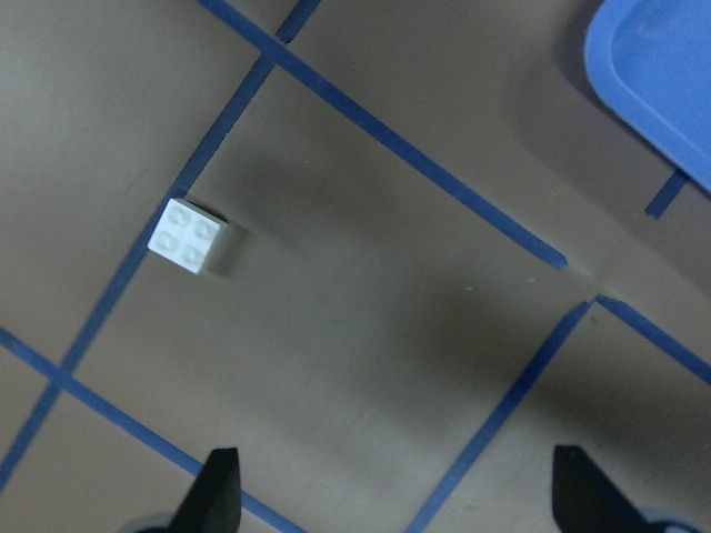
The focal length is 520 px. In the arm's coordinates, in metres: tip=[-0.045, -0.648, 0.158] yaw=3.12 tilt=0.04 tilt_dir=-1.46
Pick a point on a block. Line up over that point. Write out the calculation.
Block: at (186, 232)
Spot straight below the gripper: (381, 341)
Offset right in the image ~ -0.113 m
Offset up in the image ~ 0.071 m
Image right, in the arm's axes = (cos(yaw), sin(yaw)) = (cos(3.12), sin(3.12)) = (-1.000, 0.022)
Image up, in the arm's axes = (-sin(yaw), cos(yaw)) = (-0.022, -1.000)
Move = offset right * image right + offset up * image up = -0.113 * (-1.000, 0.022) + 0.071 * (-0.022, -1.000) = (0.111, -0.073) m
Target = tip + move = (-0.045, -0.648) + (0.111, -0.073) = (0.066, -0.721) m
Length of the move = sqrt(0.111**2 + (-0.073)**2) = 0.133 m
Lined up already (within 0.02 m)? 0.133 >= 0.02, so no
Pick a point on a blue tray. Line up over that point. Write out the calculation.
Blue tray: at (648, 47)
Spot straight below the gripper: (381, 341)
Offset right in the image ~ 0.158 m
Offset up in the image ~ 0.171 m
Image right, in the arm's axes = (cos(yaw), sin(yaw)) = (cos(3.12), sin(3.12)) = (-1.000, 0.022)
Image up, in the arm's axes = (-sin(yaw), cos(yaw)) = (-0.022, -1.000)
Move = offset right * image right + offset up * image up = 0.158 * (-1.000, 0.022) + 0.171 * (-0.022, -1.000) = (-0.162, -0.168) m
Target = tip + move = (-0.045, -0.648) + (-0.162, -0.168) = (-0.207, -0.816) m
Length of the move = sqrt((-0.162)**2 + (-0.168)**2) = 0.233 m
Lined up already (within 0.02 m)? 0.233 >= 0.02, so no
